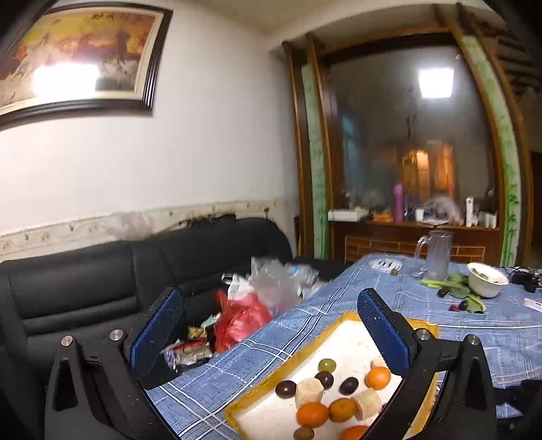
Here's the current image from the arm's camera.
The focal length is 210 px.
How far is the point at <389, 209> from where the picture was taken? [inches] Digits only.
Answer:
49.1
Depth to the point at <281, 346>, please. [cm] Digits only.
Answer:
30.0
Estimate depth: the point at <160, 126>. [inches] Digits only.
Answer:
38.7
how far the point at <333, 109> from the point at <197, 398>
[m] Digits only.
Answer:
1.767
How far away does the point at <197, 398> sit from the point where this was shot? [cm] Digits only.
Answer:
17.8
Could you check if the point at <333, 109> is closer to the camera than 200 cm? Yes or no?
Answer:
Yes.
